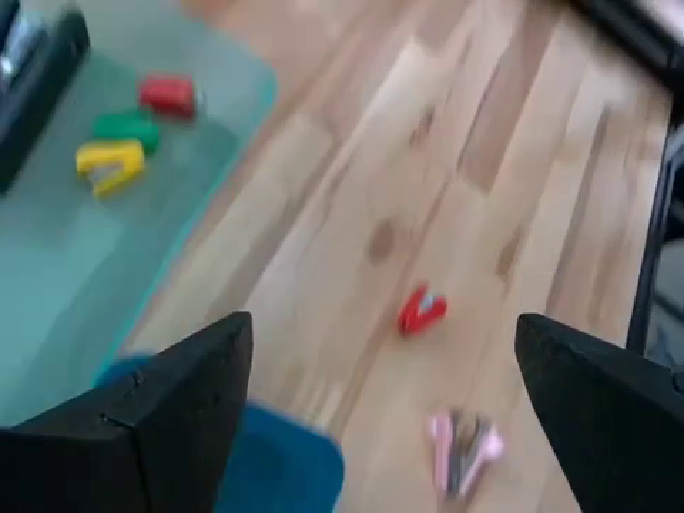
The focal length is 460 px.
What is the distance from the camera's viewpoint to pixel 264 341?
30.7cm

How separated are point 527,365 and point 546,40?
534 mm

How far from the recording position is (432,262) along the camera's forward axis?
0.374m

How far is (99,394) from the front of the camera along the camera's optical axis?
6.6 cm

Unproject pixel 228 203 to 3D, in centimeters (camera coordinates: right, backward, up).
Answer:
(-7.9, -32.4, 3.7)

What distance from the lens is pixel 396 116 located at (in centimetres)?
40.4

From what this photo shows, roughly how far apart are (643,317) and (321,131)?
359mm

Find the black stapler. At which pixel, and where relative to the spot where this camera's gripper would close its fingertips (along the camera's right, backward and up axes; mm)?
(2,87), offset (-206, -155, 117)

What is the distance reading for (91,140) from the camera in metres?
0.301

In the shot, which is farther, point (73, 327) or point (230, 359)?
point (73, 327)

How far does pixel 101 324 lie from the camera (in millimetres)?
273

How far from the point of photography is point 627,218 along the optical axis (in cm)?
48.3

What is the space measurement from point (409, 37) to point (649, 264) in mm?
336

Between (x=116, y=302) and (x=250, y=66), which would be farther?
(x=250, y=66)

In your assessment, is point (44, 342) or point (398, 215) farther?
point (398, 215)

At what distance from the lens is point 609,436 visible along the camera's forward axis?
7.5 centimetres

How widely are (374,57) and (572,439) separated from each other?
1.284 feet

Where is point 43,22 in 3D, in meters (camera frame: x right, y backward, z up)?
(-0.186, -0.287, 0.146)
